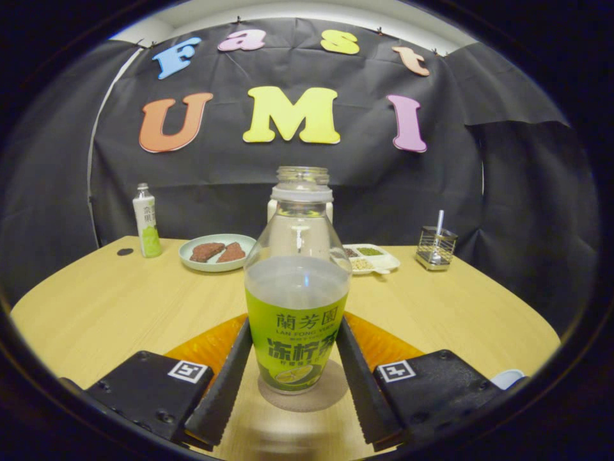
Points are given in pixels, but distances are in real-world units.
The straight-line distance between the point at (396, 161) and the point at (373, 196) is 18.2 centimetres.
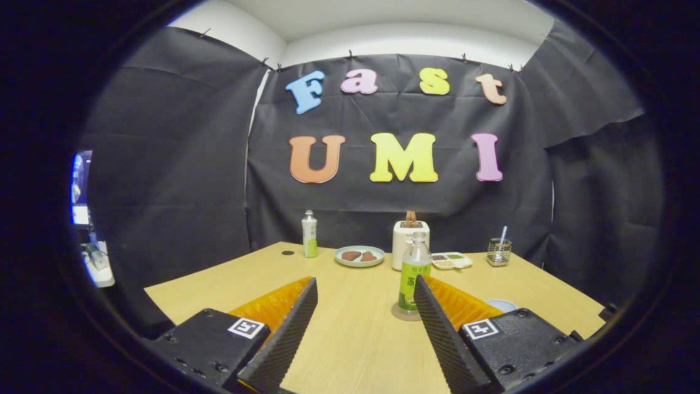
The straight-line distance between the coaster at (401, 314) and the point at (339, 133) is 95.0 centimetres.
